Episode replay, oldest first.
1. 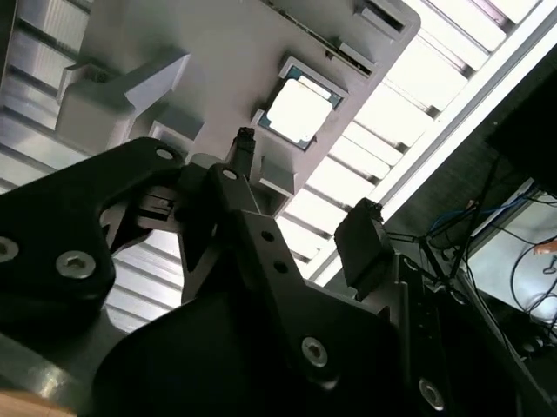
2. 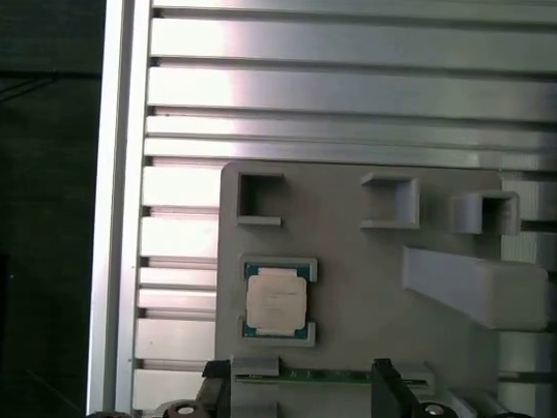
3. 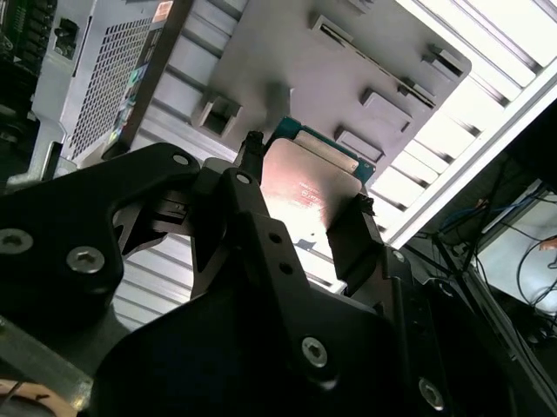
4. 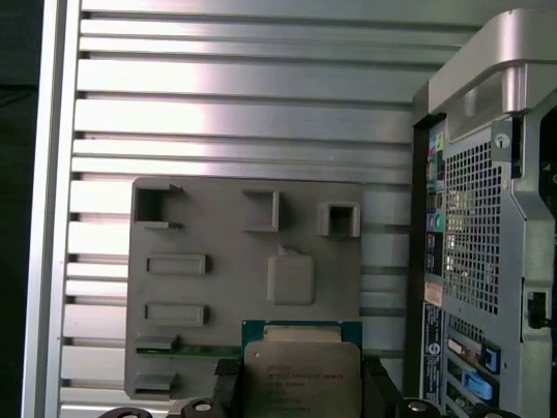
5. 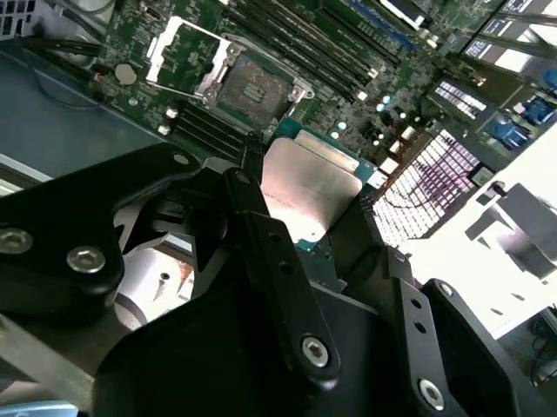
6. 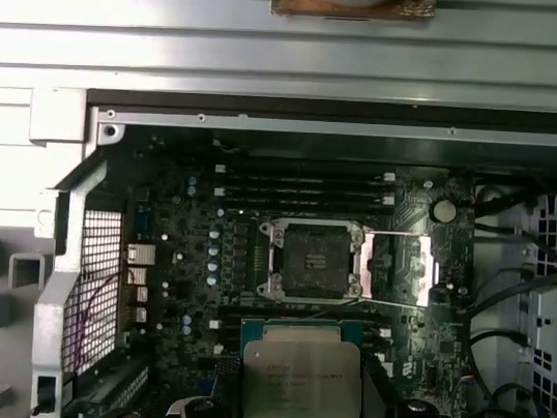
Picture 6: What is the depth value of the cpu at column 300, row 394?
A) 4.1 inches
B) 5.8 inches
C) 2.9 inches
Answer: B
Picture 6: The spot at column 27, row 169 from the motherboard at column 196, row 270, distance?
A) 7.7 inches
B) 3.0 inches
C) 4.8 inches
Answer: A
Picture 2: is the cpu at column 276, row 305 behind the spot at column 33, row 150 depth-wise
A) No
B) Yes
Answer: A
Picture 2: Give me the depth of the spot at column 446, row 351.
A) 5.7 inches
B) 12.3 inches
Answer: B
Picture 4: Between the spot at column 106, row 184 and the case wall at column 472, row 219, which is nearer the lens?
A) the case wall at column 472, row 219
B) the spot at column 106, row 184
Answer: A
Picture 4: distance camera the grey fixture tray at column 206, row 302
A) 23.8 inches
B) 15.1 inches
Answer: B
